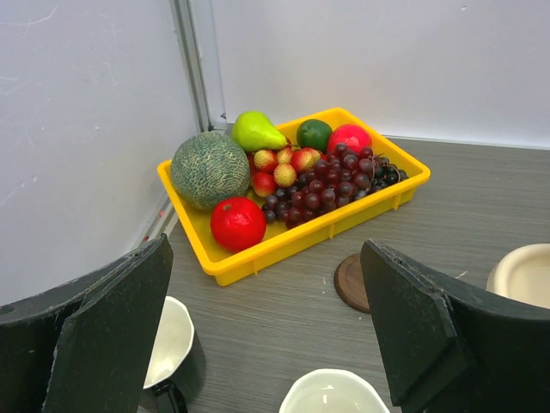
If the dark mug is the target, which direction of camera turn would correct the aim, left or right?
left
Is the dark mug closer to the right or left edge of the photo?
left
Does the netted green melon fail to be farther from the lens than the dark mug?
no
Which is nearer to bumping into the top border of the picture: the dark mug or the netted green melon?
the netted green melon
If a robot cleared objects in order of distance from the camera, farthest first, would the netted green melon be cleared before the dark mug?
yes
